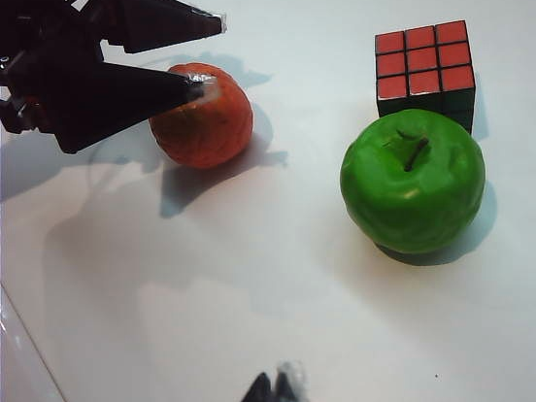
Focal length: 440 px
Please estimate how far the fruit located at column 201, row 133 lies ahead of the gripper tips along its pointing axis. Answer in mm. 212
How far do the fingertips need to slide left or right to match up with the fruit located at column 201, row 133? Answer in mm. Positive means right. -72
